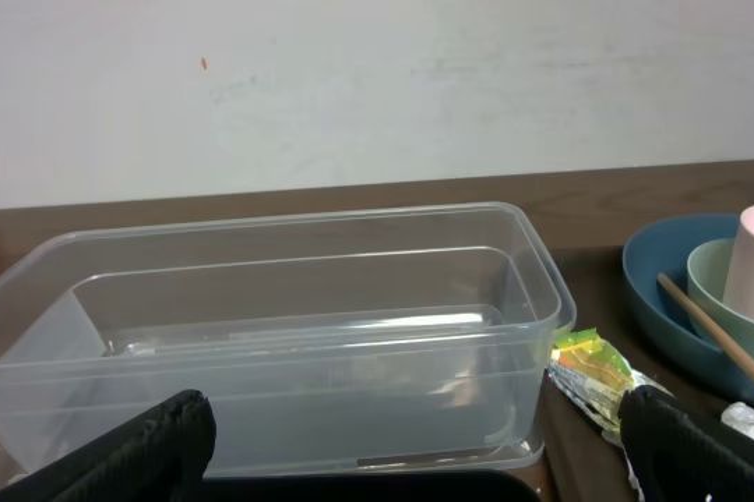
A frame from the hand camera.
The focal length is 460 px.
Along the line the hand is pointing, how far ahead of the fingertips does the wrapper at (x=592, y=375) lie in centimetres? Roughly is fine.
17
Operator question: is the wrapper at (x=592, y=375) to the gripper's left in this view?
No
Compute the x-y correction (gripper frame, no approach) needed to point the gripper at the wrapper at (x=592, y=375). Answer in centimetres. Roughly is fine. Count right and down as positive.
(12, 14)
